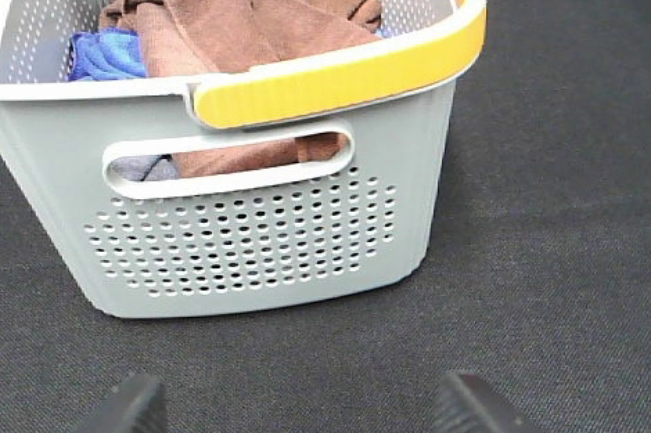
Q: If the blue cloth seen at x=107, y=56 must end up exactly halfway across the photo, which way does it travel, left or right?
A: right
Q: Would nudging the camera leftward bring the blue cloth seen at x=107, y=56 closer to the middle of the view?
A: yes
